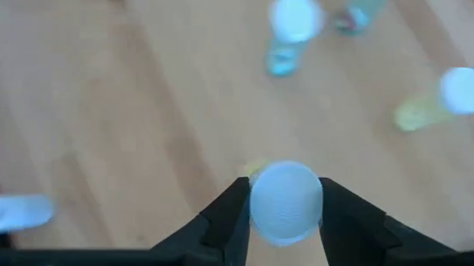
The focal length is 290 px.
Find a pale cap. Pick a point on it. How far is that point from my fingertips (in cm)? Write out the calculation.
Where the fingertips would meet: at (288, 188), depth ≈ 10.9 cm
Pale cap: at (285, 212), depth ≈ 9.1 cm
Forward = object depth − fingertip depth = 9.1 − 10.9 = -1.8 cm
Right of the fingertips ≈ -0.3 cm
Down from the fingertips ≈ 0.4 cm
Straight-line distance = √(forward² + right² + down²) = √((-1.8)² + (-0.3)² + 0.4²) = 1.9 cm
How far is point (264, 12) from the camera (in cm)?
22.4
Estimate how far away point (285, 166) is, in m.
0.092
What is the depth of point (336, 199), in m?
0.086
